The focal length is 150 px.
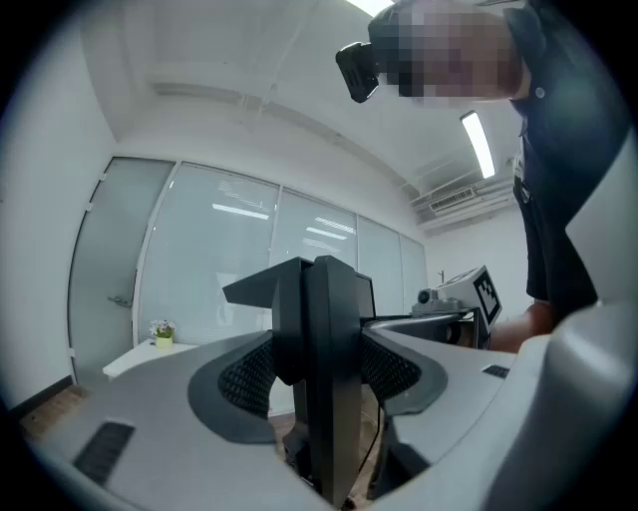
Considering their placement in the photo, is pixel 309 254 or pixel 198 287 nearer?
pixel 198 287

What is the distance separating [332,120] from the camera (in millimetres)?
1561

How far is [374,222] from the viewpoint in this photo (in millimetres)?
2143

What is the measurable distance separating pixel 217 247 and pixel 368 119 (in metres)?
2.284

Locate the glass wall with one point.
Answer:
(249, 268)

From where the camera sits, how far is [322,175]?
182.3 cm

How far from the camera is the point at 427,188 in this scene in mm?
2468

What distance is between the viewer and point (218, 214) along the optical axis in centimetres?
118.0

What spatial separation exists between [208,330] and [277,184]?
60.48 inches

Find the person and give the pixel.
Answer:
[568, 199]

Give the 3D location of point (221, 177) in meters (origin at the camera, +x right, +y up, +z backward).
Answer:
(-0.950, 0.777, -1.228)

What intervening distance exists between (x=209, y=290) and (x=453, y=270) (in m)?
3.735

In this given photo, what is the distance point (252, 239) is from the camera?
130.3 centimetres

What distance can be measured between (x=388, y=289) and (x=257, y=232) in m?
1.865

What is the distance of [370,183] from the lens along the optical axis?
2.292 metres

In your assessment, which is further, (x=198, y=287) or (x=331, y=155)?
(x=331, y=155)

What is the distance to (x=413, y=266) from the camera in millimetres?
2505

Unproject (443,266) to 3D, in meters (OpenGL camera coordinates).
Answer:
(2.501, -0.216, -2.525)

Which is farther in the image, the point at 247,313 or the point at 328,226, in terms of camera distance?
the point at 328,226
